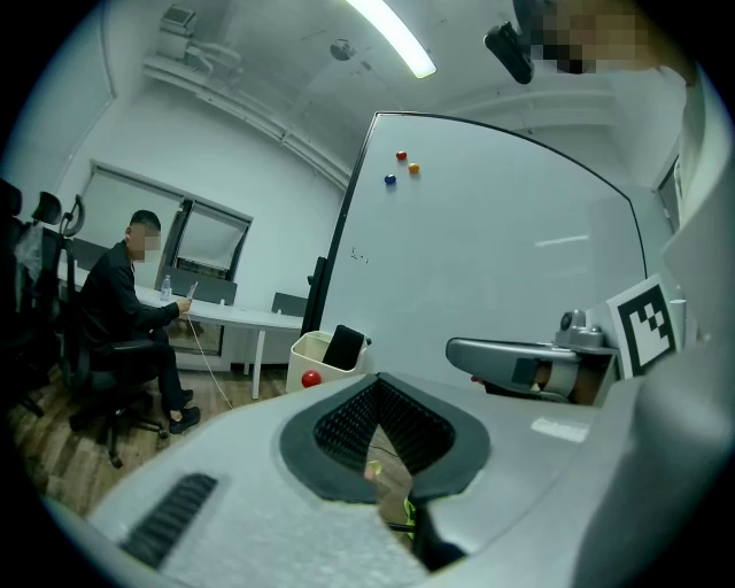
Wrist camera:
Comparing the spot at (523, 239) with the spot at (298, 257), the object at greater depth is the spot at (298, 257).
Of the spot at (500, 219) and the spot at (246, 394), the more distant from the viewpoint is the spot at (246, 394).
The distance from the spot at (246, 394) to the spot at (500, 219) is 2096mm.
